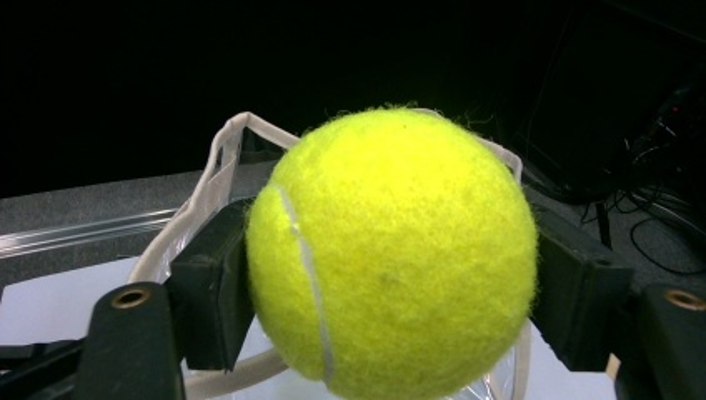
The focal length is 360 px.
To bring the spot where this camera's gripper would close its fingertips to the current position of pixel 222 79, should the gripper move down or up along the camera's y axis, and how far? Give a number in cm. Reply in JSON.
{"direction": "up", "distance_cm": 39.9}

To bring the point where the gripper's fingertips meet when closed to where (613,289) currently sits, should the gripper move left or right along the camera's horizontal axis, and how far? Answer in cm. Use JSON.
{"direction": "right", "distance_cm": 4.0}

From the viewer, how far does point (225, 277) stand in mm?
70

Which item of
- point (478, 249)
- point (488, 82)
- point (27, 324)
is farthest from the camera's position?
point (488, 82)

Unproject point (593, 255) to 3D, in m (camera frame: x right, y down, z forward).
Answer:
(0.047, 0.011, 0.070)

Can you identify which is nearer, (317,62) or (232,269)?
(232,269)

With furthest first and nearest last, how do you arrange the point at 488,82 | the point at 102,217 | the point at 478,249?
the point at 488,82
the point at 102,217
the point at 478,249

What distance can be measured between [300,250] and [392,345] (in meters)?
0.023

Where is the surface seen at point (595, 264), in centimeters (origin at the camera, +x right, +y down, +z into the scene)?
(4.6, 1.2, 6.8)

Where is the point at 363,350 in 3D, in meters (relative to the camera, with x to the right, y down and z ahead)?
(0.002, 0.027, 0.065)

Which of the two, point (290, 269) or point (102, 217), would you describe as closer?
point (290, 269)

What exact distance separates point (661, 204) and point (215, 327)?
6.481 ft

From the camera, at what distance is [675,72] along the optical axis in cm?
107.4

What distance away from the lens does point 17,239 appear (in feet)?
3.715

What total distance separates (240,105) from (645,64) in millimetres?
1303

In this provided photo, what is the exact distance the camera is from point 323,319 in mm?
65

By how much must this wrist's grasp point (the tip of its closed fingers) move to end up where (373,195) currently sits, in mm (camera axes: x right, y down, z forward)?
(-5, -7, -50)

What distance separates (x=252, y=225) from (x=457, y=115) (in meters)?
1.574

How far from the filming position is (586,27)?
1123 mm

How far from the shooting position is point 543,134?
1.407m

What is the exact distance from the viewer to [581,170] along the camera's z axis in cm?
140.7

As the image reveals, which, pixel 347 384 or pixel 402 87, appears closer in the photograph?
pixel 347 384

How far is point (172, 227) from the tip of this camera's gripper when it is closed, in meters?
0.097

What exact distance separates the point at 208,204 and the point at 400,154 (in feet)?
0.655

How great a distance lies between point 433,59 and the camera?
138.4 centimetres

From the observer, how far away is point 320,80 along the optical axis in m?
1.294

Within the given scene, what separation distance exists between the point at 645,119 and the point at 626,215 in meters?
0.394
